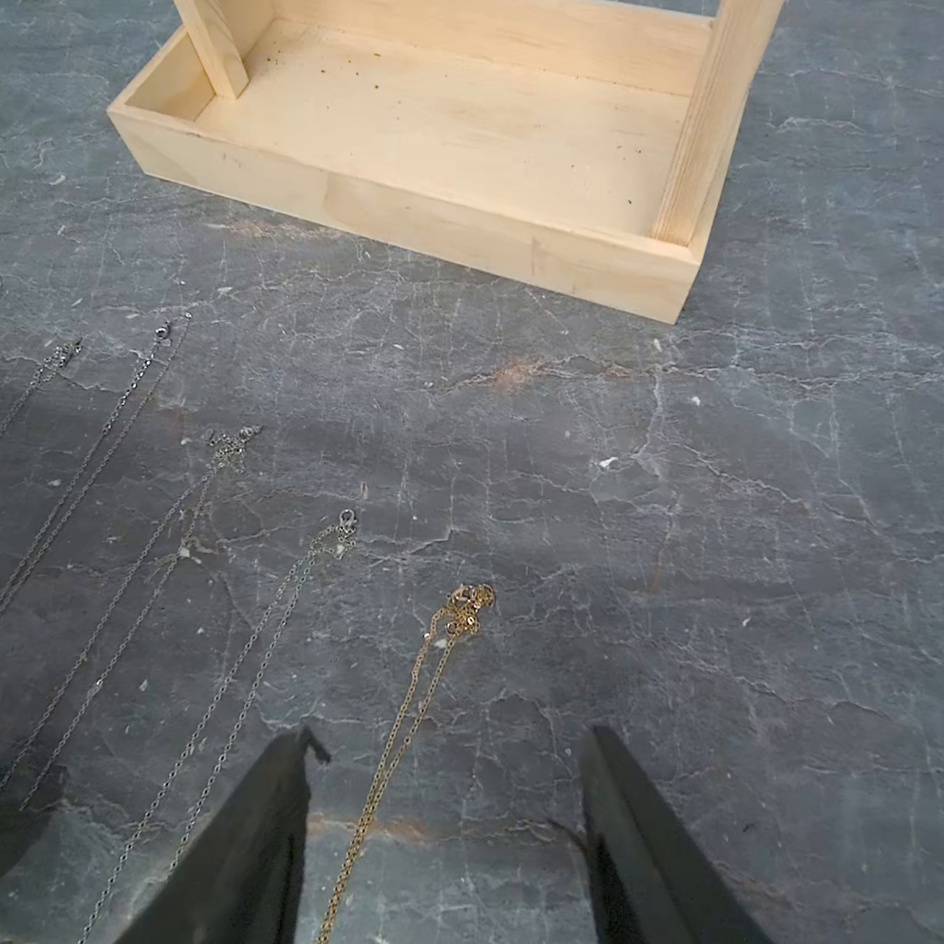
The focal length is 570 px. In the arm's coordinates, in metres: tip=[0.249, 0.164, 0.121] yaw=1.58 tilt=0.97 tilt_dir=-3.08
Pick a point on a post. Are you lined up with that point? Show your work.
Post: at (708, 127)
Where the gripper would land if lowered vertically: (473, 786)
Offset right in the picture ≈ 0.092 m
Offset up in the picture ≈ 0.195 m
Picture right, in the arm's axes = (cos(yaw), sin(yaw)) = (cos(1.58), sin(1.58)) = (-0.009, 1.000)
Picture up, in the arm's axes = (-sin(yaw), cos(yaw)) = (-1.000, -0.009)
Move = offset right × picture right + offset up × picture up = 0.092 × (-0.009, 1.000) + 0.195 × (-1.000, -0.009) = (-0.196, 0.090) m
Goal = tip + move = (0.249, 0.164) + (-0.196, 0.090) = (0.053, 0.254) m
Length of the move = √((-0.196)² + 0.090²) = 0.216 m
Lined up (within 0.02 m)? 0.216 ≥ 0.02, so no
